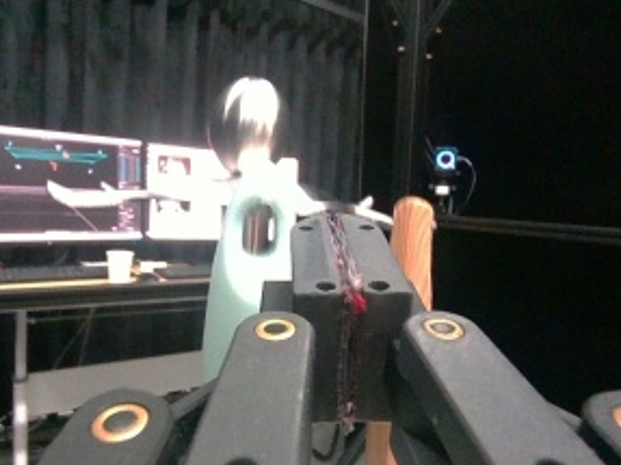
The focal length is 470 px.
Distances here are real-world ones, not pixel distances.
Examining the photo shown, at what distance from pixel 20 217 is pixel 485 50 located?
1475mm

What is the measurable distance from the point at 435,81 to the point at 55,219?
1.300 meters

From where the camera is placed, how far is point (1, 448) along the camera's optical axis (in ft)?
5.554

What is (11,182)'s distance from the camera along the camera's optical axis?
4.414ft

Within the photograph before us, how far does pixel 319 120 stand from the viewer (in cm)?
250.6

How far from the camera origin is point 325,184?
2561 mm

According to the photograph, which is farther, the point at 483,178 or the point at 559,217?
the point at 483,178

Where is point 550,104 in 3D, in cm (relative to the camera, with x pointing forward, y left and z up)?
(127.8, -63.6, 33.8)

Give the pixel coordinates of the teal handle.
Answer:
[247, 273]

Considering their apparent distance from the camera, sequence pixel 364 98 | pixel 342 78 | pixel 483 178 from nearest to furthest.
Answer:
1. pixel 483 178
2. pixel 364 98
3. pixel 342 78

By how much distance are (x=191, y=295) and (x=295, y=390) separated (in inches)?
46.66

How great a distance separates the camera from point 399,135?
1609mm

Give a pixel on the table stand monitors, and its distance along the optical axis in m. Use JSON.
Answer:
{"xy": [33, 180], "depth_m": 1.379}

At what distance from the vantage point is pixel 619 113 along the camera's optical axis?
3.761 feet

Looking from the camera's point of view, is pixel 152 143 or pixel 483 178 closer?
pixel 483 178

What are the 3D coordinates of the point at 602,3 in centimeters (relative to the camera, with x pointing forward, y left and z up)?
(116.6, -70.1, 55.2)

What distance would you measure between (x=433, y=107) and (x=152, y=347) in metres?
1.456

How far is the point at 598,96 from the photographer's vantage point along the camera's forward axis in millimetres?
1185

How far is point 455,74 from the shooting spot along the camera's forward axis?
4.977 feet
